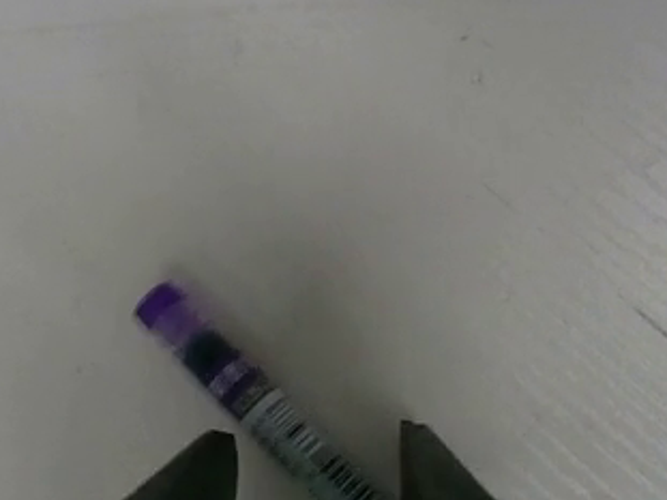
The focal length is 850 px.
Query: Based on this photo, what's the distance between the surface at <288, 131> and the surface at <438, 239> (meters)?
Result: around 0.032 meters
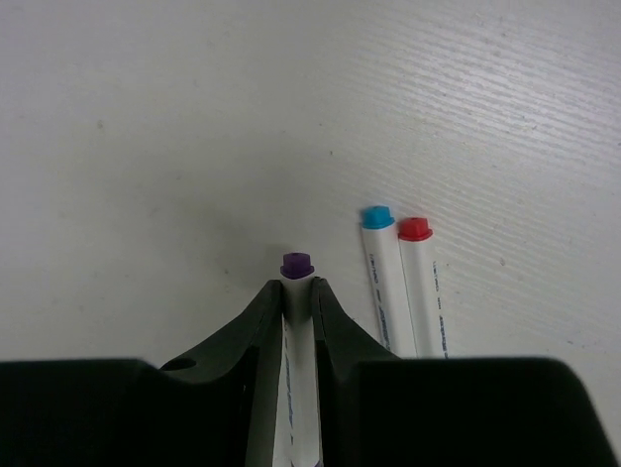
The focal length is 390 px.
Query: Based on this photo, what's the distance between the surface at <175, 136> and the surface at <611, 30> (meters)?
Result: around 0.162 meters
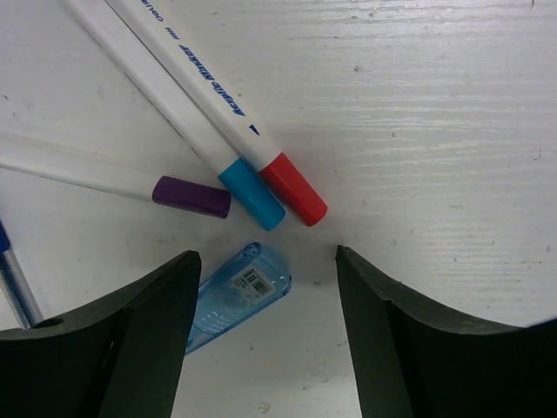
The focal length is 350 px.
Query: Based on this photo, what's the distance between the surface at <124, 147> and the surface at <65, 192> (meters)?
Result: around 0.037 meters
